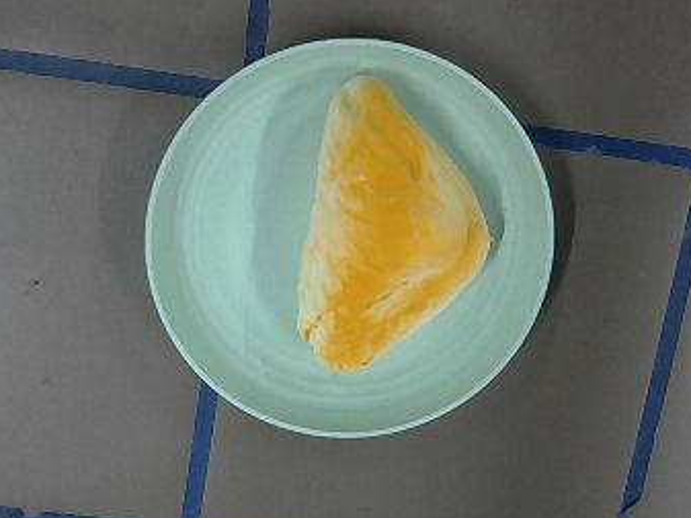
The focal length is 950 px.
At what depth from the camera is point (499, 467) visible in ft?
1.699

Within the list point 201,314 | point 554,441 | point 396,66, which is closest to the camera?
point 396,66

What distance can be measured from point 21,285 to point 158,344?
7.5cm

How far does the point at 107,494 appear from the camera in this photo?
0.509 m

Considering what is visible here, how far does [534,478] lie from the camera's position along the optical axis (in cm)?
52.0

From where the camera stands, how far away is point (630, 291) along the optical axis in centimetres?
49.8

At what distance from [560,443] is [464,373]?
0.074 m

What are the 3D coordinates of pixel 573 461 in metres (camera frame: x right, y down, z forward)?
(0.123, 0.110, 0.519)

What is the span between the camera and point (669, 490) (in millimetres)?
527

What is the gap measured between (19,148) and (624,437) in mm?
349

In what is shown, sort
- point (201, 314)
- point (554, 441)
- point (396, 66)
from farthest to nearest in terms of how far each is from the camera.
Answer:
point (554, 441), point (201, 314), point (396, 66)

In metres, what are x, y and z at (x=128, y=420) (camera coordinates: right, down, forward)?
(-0.113, 0.084, 0.499)

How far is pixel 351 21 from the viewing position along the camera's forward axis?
456mm

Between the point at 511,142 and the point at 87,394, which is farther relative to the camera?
the point at 87,394

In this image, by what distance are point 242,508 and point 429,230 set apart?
19.0 centimetres

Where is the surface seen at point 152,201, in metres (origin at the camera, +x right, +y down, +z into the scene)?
(-0.092, -0.028, 0.452)

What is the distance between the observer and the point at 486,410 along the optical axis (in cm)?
50.9

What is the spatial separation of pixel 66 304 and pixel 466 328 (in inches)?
8.00

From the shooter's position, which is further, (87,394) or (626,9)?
(87,394)

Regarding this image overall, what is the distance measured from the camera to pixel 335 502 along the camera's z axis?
1.696 feet

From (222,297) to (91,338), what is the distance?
2.84 inches

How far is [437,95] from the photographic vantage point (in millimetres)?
452
